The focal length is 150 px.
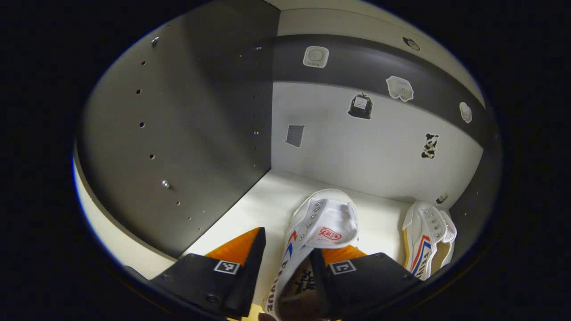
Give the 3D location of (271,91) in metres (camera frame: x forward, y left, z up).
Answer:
(0.200, 0.021, 0.126)

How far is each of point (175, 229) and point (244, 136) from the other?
155mm

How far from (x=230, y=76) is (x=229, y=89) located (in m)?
0.02

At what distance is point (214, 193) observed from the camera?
15.3cm

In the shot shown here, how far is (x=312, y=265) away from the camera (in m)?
0.07

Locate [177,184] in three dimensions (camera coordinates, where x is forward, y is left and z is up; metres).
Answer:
(0.102, 0.098, -0.024)

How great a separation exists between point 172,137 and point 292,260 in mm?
145

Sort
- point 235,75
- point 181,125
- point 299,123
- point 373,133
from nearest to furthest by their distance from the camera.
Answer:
1. point 181,125
2. point 235,75
3. point 373,133
4. point 299,123

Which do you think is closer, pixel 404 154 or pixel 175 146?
pixel 175 146

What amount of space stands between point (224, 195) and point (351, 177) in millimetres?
209

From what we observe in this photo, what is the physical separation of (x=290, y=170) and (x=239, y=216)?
5.46 inches

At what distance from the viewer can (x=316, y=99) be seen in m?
0.19

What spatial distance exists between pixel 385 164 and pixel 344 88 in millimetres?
150

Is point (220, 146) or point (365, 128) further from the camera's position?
point (365, 128)

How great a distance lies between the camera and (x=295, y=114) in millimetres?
214

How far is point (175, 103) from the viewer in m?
0.08

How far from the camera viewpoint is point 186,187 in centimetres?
11.2

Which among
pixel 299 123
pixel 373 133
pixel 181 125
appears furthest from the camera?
pixel 299 123

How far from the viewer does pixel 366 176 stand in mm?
219

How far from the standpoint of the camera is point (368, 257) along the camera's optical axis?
0.06 metres

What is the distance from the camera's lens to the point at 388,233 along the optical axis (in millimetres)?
153

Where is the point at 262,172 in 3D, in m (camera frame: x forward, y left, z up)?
(0.266, 0.041, -0.023)

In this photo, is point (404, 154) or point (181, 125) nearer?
point (181, 125)
